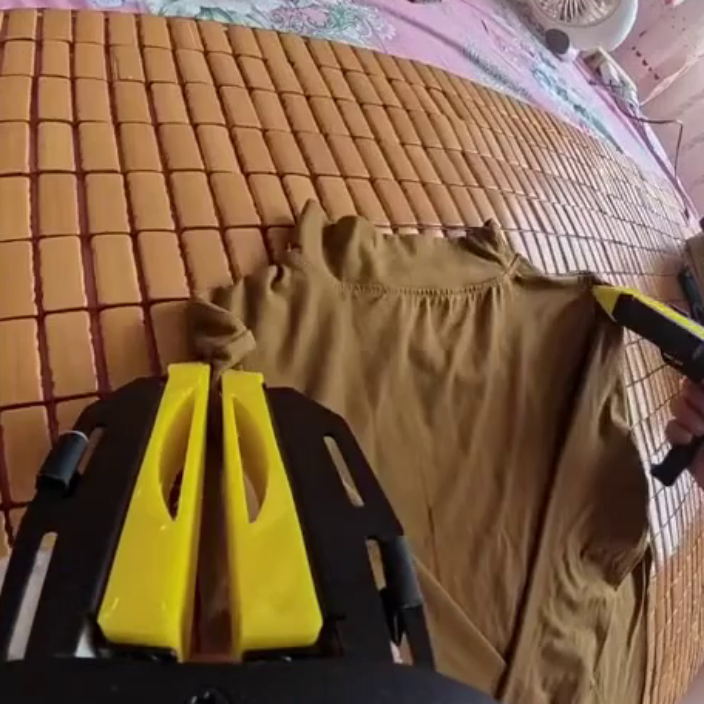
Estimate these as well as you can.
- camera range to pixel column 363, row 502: 0.08 m
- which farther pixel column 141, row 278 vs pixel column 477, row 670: pixel column 477, row 670
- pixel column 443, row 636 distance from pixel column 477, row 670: 0.04 m
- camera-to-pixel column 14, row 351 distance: 0.13 m
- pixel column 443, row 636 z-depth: 0.21 m
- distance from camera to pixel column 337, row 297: 0.23 m
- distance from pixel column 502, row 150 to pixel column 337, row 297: 0.28 m
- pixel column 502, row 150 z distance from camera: 0.40 m
